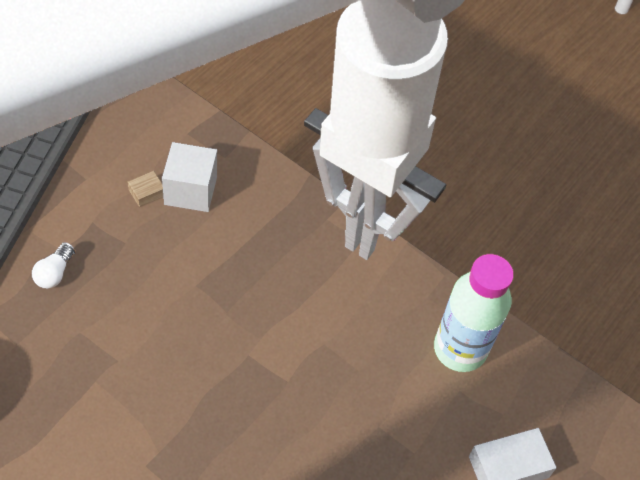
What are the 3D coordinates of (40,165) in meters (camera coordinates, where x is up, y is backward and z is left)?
(0.064, -0.911, 0.242)

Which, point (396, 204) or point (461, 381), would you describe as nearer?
point (461, 381)

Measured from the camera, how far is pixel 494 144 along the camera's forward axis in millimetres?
2002

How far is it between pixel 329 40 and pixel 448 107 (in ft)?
0.92

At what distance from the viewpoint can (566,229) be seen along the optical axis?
6.261ft

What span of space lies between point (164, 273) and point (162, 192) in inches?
3.06

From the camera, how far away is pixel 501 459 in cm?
79.1

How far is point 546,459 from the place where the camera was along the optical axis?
79.3 centimetres

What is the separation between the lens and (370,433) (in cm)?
81.7

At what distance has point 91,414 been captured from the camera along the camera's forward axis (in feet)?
2.65

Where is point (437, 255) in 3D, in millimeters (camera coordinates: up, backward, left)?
(-27, -1857, -207)

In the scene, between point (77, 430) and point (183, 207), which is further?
point (183, 207)

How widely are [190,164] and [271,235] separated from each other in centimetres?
9.2

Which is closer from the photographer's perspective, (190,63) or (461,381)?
(190,63)

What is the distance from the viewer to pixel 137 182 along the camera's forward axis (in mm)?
911

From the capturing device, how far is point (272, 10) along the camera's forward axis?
38.9cm

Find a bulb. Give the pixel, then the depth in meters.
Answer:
(53, 267), 0.849 meters

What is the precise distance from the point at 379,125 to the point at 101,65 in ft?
0.75
